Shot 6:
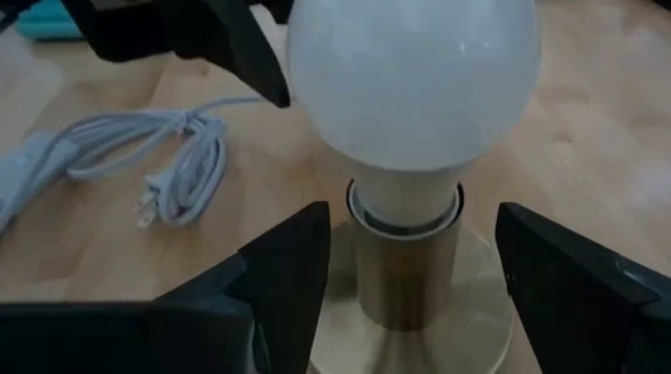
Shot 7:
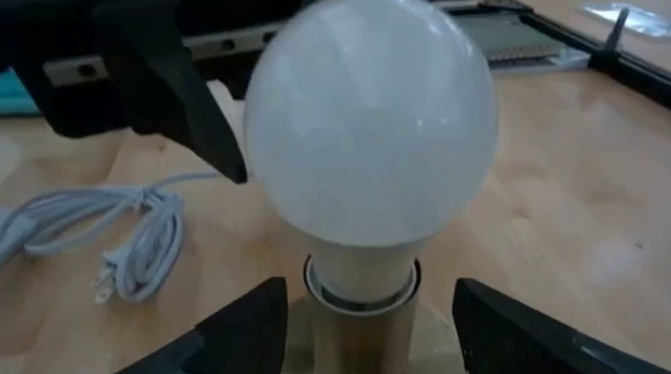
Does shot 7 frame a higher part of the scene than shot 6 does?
yes
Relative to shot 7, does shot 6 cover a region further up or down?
down
